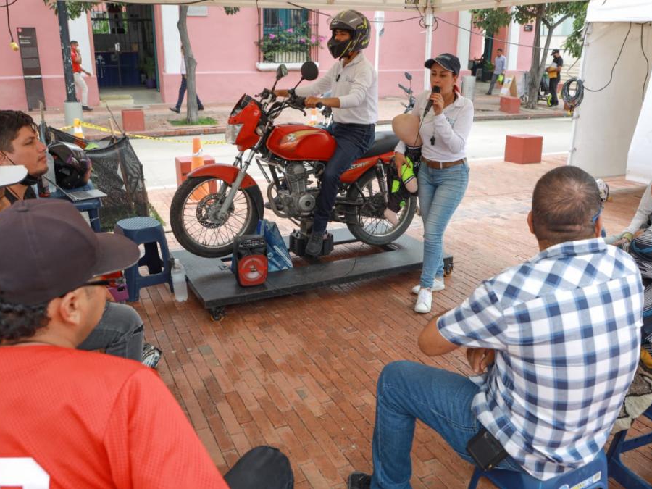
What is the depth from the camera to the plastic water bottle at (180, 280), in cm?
449.2
